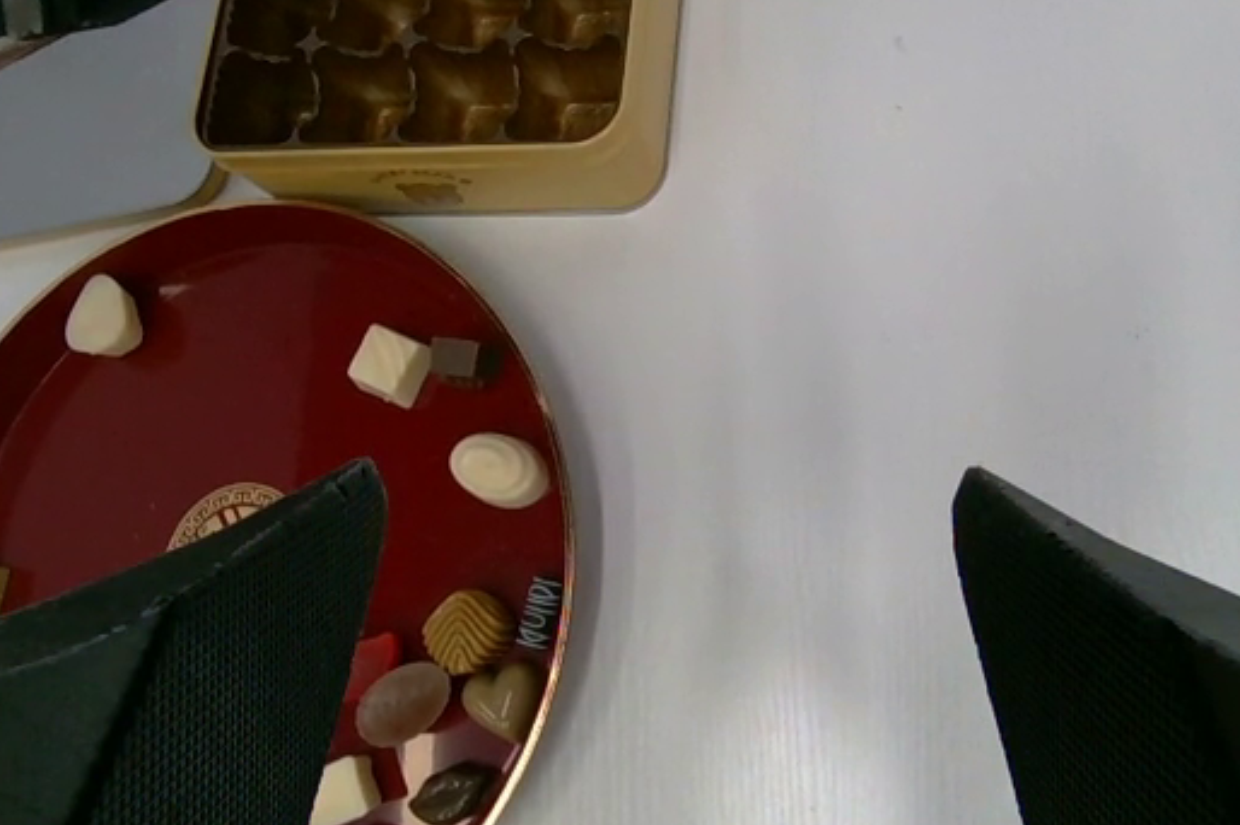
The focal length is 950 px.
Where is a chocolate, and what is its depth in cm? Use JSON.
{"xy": [449, 797], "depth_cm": 33.0}
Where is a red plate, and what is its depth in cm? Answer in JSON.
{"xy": [63, 471], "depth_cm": 41.0}
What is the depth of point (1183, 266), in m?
0.331
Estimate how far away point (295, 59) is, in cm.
38.3
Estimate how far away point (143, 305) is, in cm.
42.0
